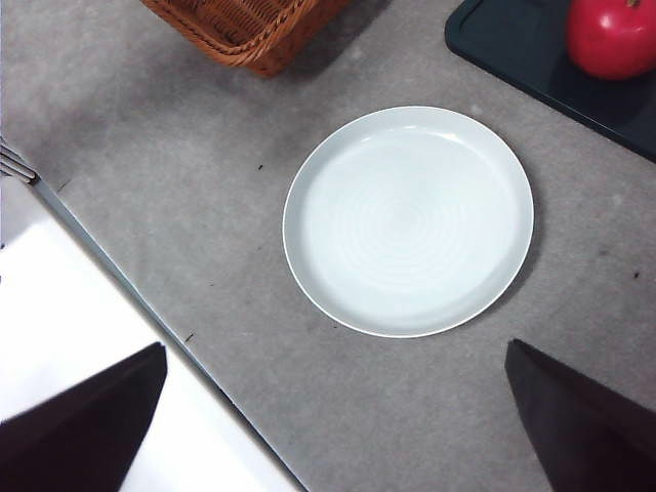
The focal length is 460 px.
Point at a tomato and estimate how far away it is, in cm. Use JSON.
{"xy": [614, 35], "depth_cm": 30.4}
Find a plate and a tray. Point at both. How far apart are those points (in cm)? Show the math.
Plate: pixel (409, 219), depth ≈ 35.9 cm
Tray: pixel (513, 52), depth ≈ 38.2 cm
Offset in the image plane ≈ 16.5 cm
Depth offset = 38.2 − 35.9 = 2.3 cm
Total distance = √(offset in the image plane² + depth offset²) = √(16.5² + 2.3²) = 16.7 cm
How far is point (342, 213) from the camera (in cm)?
37.5
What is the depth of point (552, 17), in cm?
38.5
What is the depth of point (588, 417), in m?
0.088
